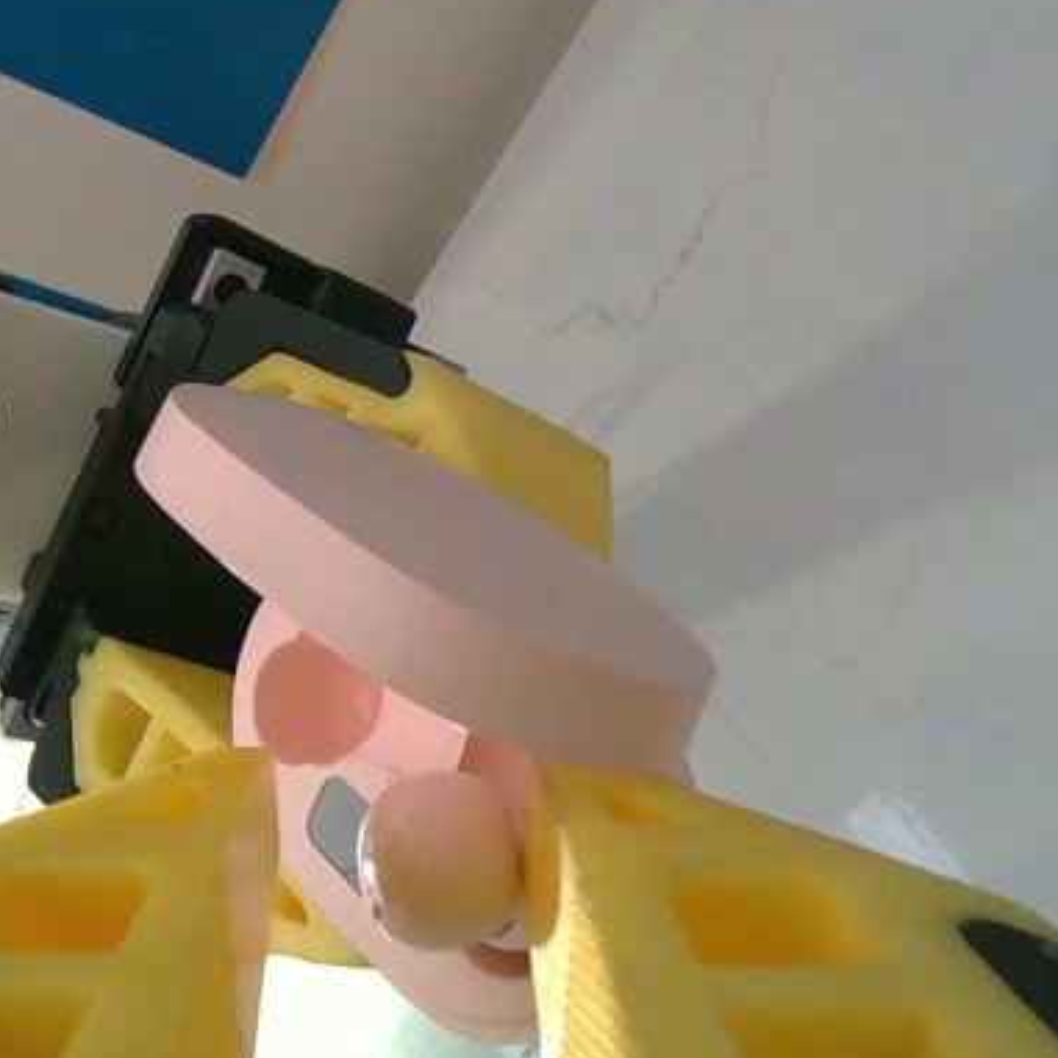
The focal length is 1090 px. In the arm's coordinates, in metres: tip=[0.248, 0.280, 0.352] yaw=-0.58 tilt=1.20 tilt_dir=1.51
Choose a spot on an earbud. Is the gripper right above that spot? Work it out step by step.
Earbud: at (448, 867)
Where the gripper would land: (401, 799)
Gap right in the image ≈ 0.004 m
Gap up in the image ≈ -0.006 m
Image right, in the arm's axes = (cos(yaw), sin(yaw)) = (cos(-0.58), sin(-0.58)) = (0.836, -0.548)
Image up, in the arm's axes = (-sin(yaw), cos(yaw)) = (0.548, 0.836)
Move = gap right × image right + gap up × image up = 0.004 × (0.836, -0.548) + (-0.006) × (0.548, 0.836) = (0.000, -0.007) m
Target = tip + move = (0.248, 0.280) + (0.000, -0.007) = (0.248, 0.273) m
Length of the move = √(0.000² + (-0.007)²) = 0.007 m
Lined up (within 0.02 m)? 0.007 < 0.02, so yes
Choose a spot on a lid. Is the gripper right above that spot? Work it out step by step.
Lid: at (423, 548)
Where the gripper would land: (401, 799)
Gap right in the image ≈ 0.013 m
Gap up in the image ≈ 0.016 m
Image right, in the arm's axes = (cos(yaw), sin(yaw)) = (cos(-0.58), sin(-0.58)) = (0.836, -0.548)
Image up, in the arm's axes = (-sin(yaw), cos(yaw)) = (0.548, 0.836)
Move = gap right × image right + gap up × image up = 0.013 × (0.836, -0.548) + 0.016 × (0.548, 0.836) = (0.020, 0.006) m
Target = tip + move = (0.248, 0.280) + (0.020, 0.006) = (0.268, 0.286) m
Length of the move = √(0.020² + 0.006²) = 0.021 m
Lined up (within 0.02 m)? 0.021 ≥ 0.02, so no
